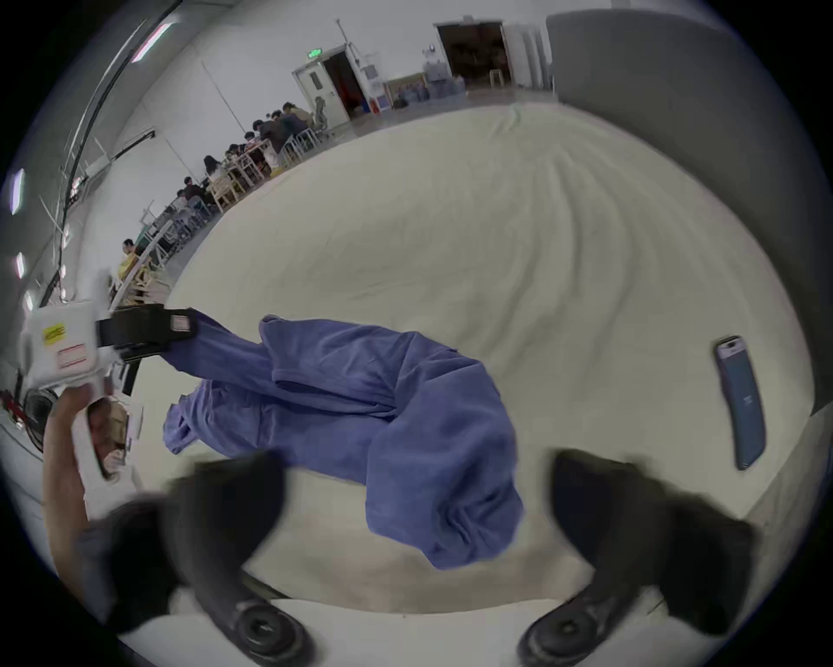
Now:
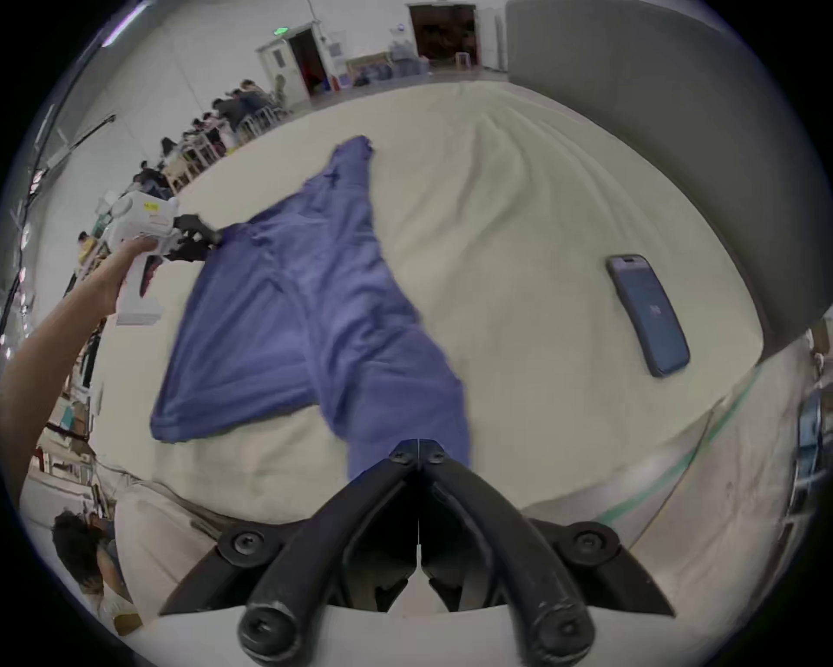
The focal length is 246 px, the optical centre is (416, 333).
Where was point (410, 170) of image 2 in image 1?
[505, 220]
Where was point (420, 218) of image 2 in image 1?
[534, 292]
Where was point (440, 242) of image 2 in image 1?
[561, 329]
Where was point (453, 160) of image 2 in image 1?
[549, 209]
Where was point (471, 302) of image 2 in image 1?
[598, 409]
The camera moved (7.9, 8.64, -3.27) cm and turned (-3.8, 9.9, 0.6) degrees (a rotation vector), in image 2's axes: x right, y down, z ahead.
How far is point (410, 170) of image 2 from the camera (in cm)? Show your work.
Same point in image 1: (505, 220)
Lens distortion: too large to triangulate
Depth by eye ≈ 34.9 cm
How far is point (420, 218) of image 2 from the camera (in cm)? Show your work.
Same point in image 1: (534, 292)
Lens distortion: too large to triangulate
Depth by eye ≈ 29.8 cm
